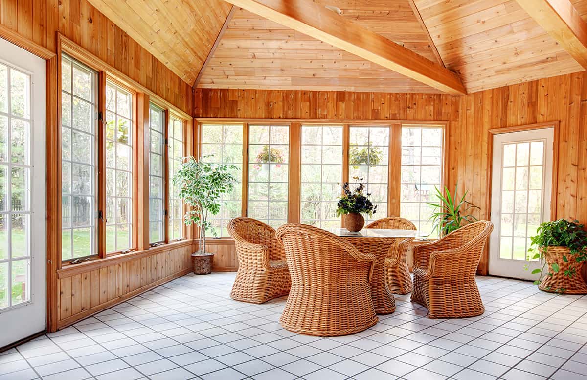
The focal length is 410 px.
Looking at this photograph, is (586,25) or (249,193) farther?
(249,193)

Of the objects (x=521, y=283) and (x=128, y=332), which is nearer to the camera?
(x=128, y=332)

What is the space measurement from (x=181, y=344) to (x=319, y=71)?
177 inches

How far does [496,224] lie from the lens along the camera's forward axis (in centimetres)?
610

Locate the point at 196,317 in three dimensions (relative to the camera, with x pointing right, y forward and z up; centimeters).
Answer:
(-89, 379, -117)

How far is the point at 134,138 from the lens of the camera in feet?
15.6

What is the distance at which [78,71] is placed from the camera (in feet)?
12.2

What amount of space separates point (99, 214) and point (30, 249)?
3.17 feet

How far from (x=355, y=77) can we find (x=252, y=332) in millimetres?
4300

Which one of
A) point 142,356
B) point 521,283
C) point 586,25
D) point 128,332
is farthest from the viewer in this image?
point 521,283

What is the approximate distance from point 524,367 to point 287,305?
1783 millimetres

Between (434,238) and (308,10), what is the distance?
4073mm

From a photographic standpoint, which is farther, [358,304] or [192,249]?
[192,249]

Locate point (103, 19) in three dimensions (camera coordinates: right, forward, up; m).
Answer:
(-1.81, 3.92, 1.62)

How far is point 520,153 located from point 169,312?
5.15 metres

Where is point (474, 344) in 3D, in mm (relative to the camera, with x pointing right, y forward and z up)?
(1370, 3109, -1163)

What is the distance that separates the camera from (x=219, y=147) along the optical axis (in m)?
6.49

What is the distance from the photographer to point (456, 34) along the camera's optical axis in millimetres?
5539

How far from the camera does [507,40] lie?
17.5ft

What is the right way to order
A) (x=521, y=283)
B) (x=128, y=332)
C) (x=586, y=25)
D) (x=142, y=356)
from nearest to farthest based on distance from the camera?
1. (x=142, y=356)
2. (x=128, y=332)
3. (x=586, y=25)
4. (x=521, y=283)

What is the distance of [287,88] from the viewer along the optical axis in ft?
20.9

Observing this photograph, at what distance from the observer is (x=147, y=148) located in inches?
192

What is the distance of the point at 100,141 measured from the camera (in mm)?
3980
